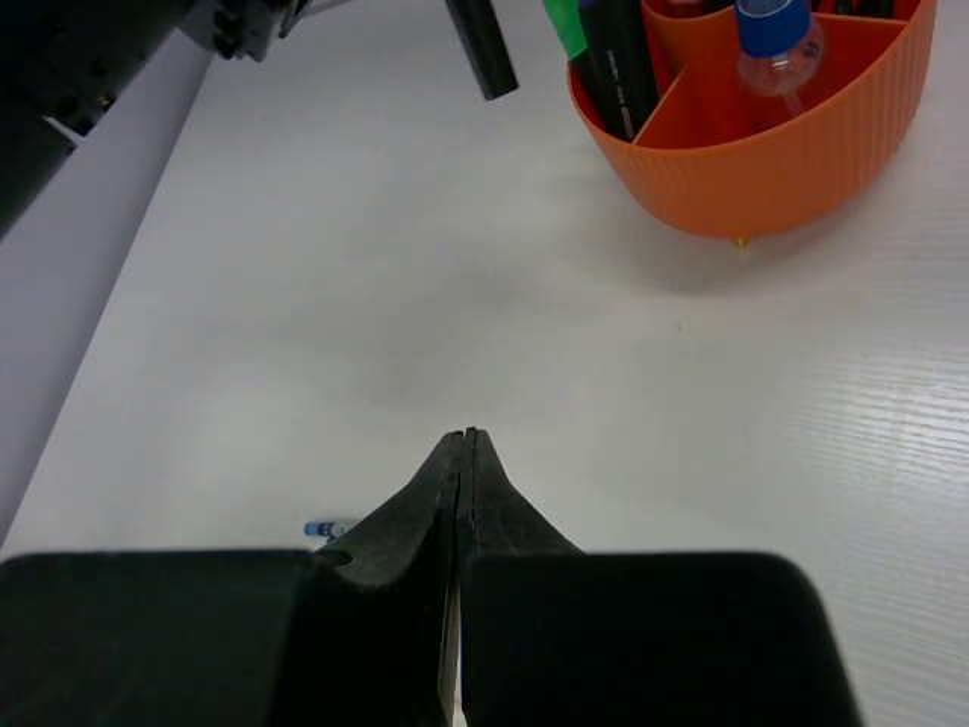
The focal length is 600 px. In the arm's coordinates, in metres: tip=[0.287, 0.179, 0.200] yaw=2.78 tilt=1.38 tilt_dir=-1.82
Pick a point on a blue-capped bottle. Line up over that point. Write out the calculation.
Blue-capped bottle: at (782, 38)
Spot straight below the gripper: (670, 549)
Offset right in the picture ≈ 0.099 m
Offset up in the picture ≈ 0.153 m
Picture right, in the arm's axes = (cos(yaw), sin(yaw)) = (cos(2.78), sin(2.78)) = (-0.935, 0.354)
Picture up, in the arm's axes = (-sin(yaw), cos(yaw)) = (-0.354, -0.935)
Move = offset right × picture right + offset up × picture up = 0.099 × (-0.935, 0.354) + 0.153 × (-0.354, -0.935) = (-0.147, -0.108) m
New position = tip + move = (0.287, 0.179) + (-0.147, -0.108) = (0.140, 0.071) m
Distance to move = √((-0.147)² + (-0.108)²) = 0.182 m
Lined up before moving (within 0.02 m)? 0.182 ≥ 0.02, so no
